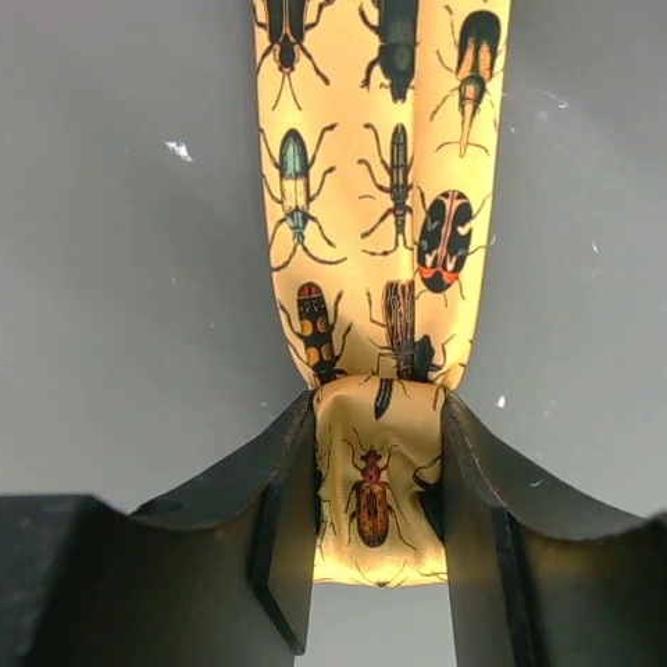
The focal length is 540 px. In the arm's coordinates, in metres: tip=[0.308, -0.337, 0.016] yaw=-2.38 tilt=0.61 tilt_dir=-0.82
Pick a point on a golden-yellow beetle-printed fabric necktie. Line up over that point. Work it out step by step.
Golden-yellow beetle-printed fabric necktie: at (380, 91)
Going straight down, the gripper lands at: (380, 404)
Gap right in the picture ≈ 0.001 m
Gap up in the picture ≈ 0.078 m
Picture right, in the arm's axes = (cos(yaw), sin(yaw)) = (cos(-2.38), sin(-2.38)) = (-0.724, -0.690)
Picture up, in the arm's axes = (-sin(yaw), cos(yaw)) = (0.690, -0.724)
Move = gap right * picture right + gap up * picture up = 0.001 * (-0.724, -0.690) + 0.078 * (0.690, -0.724) = (0.053, -0.057) m
Goal = tip + move = (0.308, -0.337) + (0.053, -0.057) = (0.361, -0.394) m
Distance to move = sqrt(0.053^2 + (-0.057)^2) = 0.078 m
Lined up before moving (within 0.02 m)? 0.078 >= 0.02, so no
